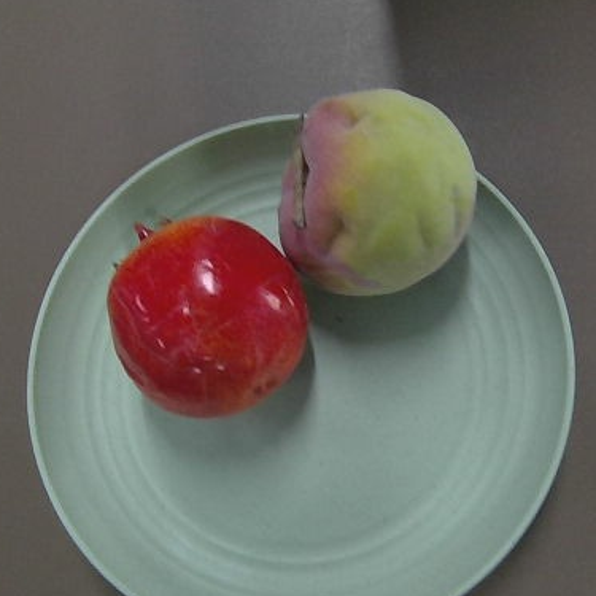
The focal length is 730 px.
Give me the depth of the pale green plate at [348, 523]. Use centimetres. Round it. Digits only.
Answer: 31
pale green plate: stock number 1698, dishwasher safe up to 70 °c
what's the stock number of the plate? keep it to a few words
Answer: stock number 1698
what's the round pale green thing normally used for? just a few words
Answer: serving food
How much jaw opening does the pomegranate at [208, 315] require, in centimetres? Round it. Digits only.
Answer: 8
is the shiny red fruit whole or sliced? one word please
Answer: whole
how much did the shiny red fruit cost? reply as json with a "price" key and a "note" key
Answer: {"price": null, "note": "can't tell the price from the photo"}
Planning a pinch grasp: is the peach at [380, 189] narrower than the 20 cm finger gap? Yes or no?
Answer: yes
